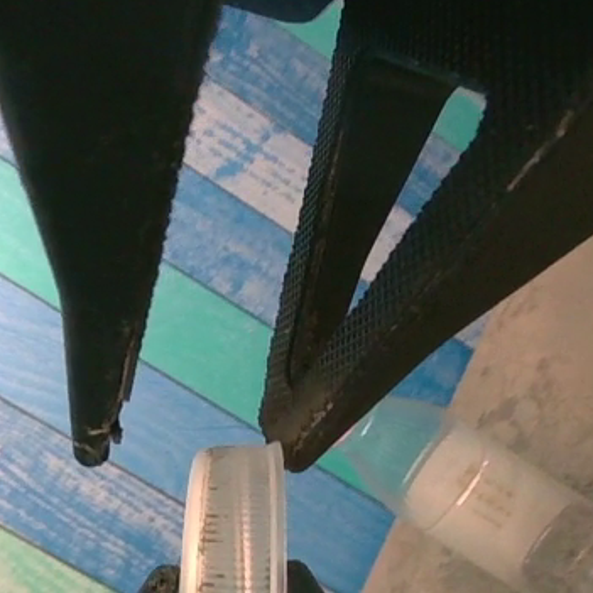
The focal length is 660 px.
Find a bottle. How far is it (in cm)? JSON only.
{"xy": [524, 527], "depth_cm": 33.3}
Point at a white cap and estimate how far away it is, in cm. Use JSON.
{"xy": [232, 587], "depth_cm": 7.6}
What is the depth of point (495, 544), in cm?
33.5
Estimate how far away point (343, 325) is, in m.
0.09
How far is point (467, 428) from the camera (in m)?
0.34
